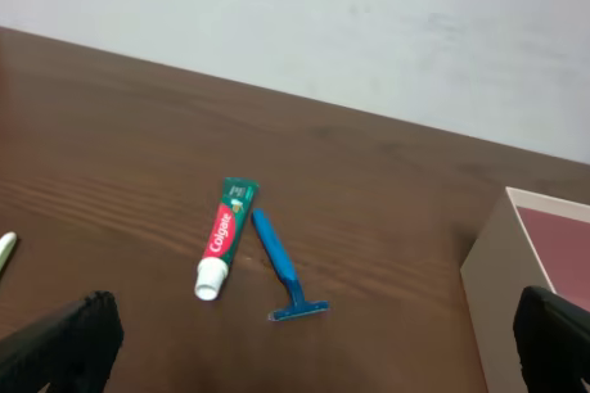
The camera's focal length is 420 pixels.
Is the statement 'the toothpaste tube is to the left of the gripper, as the camera sees it' true or false?
=> true
In the camera image, which side of the toothpaste tube, left or right, is the one nearer the gripper?
=> right
